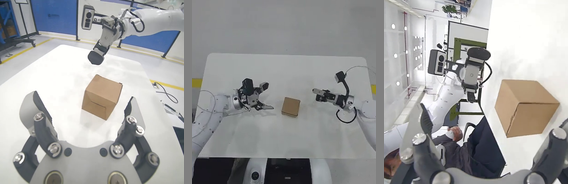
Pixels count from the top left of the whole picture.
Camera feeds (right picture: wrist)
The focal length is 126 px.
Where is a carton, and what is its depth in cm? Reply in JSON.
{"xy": [525, 106], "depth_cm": 20.3}
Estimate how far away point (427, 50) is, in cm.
641.9
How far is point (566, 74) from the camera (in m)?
0.201
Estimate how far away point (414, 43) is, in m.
6.237
